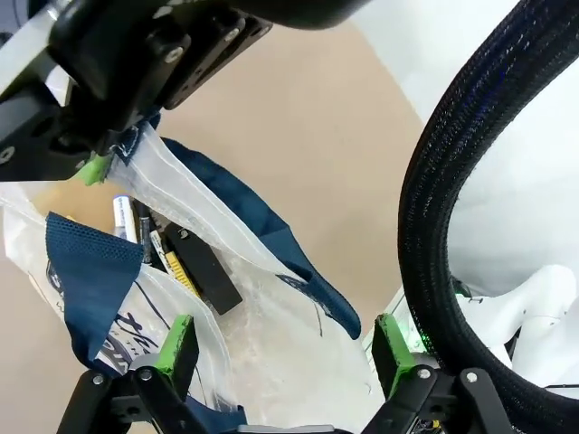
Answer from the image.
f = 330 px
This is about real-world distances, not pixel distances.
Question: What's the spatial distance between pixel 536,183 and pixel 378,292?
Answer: 90.8 centimetres

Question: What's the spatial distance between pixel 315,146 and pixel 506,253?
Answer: 126.0 centimetres

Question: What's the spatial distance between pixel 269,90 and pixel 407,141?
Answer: 31.2 centimetres

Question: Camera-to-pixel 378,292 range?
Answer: 53.7 centimetres

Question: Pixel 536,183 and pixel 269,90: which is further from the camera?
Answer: pixel 536,183

